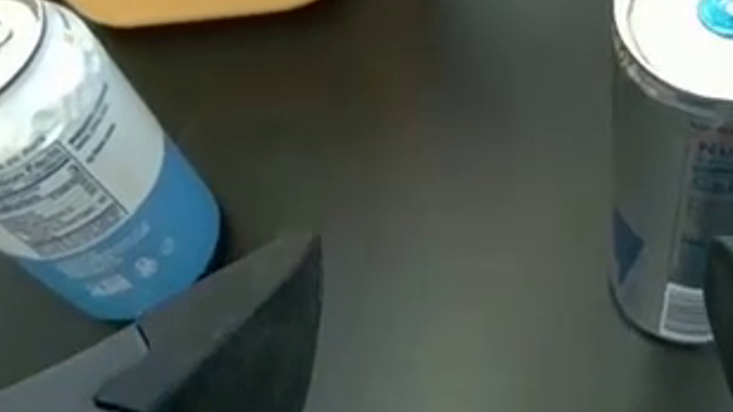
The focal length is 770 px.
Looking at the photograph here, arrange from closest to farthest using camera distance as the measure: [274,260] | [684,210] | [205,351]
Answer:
[205,351] < [274,260] < [684,210]

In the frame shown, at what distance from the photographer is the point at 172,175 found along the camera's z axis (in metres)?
0.276

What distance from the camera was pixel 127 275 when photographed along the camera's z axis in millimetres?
276

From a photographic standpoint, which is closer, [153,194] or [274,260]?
[274,260]

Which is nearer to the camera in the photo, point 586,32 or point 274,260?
point 274,260

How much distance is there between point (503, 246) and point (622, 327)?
5.3 cm

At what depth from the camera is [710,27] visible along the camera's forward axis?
6.01 inches

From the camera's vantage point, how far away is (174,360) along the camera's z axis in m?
0.072

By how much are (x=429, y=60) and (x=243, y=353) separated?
278mm

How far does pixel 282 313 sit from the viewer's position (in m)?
0.090

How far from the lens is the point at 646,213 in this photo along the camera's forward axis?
0.645 feet

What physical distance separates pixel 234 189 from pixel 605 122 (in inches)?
6.17

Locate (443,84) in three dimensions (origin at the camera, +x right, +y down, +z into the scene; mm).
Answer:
(34, -54, 335)

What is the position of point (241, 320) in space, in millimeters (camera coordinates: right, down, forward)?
(-12, 11, 80)

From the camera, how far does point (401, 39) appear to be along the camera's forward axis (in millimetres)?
353

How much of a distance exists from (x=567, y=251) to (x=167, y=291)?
14.8 cm

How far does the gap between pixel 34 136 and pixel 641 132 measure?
0.522 feet

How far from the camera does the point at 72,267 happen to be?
26.5 cm

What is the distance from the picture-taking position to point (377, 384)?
0.275m

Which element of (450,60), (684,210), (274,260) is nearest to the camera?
(274,260)

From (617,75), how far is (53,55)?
0.498ft

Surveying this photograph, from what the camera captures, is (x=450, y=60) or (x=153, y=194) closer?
(x=153, y=194)

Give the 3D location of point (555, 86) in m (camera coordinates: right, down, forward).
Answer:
(0.081, -0.051, 0.320)
